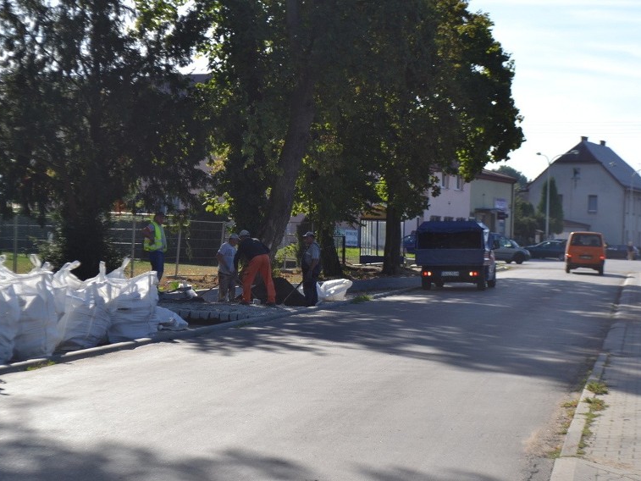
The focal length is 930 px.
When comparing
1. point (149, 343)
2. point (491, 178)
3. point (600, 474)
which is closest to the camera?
point (600, 474)

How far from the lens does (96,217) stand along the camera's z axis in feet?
67.9

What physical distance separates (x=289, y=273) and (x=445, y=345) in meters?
19.9

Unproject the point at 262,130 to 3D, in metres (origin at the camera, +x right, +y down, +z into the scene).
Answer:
(-1.42, -2.70, 22.87)

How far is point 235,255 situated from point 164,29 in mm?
7171

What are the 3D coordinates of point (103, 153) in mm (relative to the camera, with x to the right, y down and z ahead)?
(-5100, -2042, 21939)

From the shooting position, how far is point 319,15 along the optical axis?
22331 mm

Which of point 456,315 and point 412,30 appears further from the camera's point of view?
point 412,30

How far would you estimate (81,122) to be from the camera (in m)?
21.7

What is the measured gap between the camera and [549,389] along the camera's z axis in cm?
1017

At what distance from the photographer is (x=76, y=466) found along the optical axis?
20.3 feet

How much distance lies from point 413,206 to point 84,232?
15651mm

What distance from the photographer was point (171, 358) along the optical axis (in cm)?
1198

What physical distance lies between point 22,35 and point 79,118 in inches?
91.9

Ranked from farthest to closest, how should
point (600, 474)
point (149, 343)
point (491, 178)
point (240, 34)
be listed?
point (491, 178)
point (240, 34)
point (149, 343)
point (600, 474)

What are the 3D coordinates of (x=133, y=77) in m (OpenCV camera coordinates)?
(-4.54, -3.95, 22.59)

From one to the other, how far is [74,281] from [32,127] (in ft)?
28.8

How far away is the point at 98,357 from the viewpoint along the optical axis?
12.0 m

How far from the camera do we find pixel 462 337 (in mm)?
15115

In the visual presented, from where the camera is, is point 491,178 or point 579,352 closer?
point 579,352

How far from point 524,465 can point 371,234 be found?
4008cm

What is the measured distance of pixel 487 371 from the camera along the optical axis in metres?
11.3

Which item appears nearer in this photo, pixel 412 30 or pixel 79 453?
pixel 79 453
